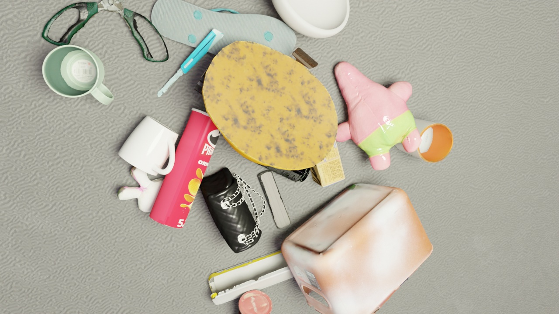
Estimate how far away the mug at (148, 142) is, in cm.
74.3
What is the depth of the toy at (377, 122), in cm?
82.8
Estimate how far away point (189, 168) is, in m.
0.73
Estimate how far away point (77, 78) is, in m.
0.65
